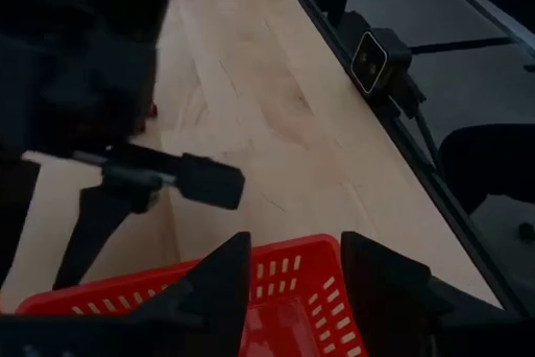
Question: To center the gripper's aim on the red basket at <300, 337>, which vertical direction in the camera picture?
Answer: Down

Question: Along the gripper's pointing direction, would the red basket at <300, 337> lie beyond a 9 centimetres advance?
Answer: Nope

